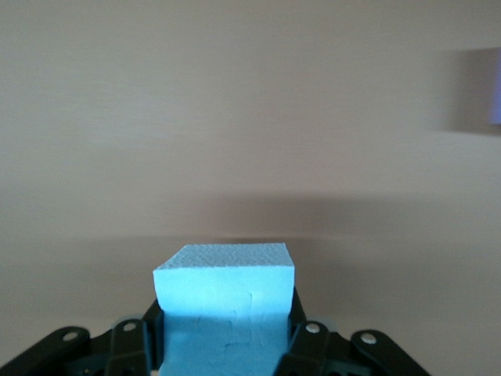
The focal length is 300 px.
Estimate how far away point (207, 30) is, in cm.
22.8
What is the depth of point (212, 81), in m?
0.23
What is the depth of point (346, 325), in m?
0.25
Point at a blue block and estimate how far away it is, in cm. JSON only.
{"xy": [225, 294], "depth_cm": 12.8}
